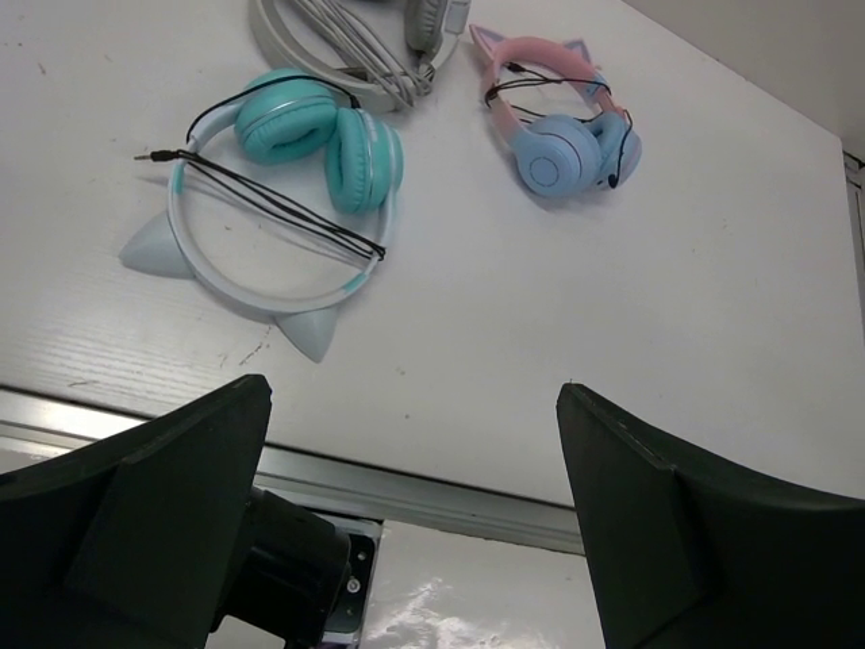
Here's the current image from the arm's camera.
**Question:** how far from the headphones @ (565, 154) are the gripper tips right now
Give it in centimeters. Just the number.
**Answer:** 44.2

